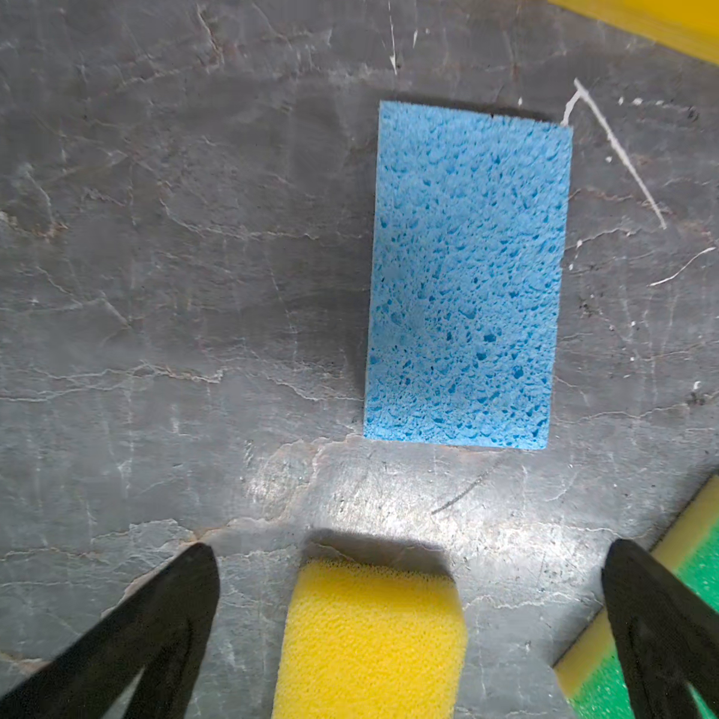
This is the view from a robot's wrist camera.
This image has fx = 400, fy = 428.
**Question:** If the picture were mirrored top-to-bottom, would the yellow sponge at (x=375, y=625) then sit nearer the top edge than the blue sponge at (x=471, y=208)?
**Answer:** Yes.

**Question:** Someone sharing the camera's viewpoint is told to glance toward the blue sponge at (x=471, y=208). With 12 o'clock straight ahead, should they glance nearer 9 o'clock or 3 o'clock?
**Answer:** 3 o'clock.

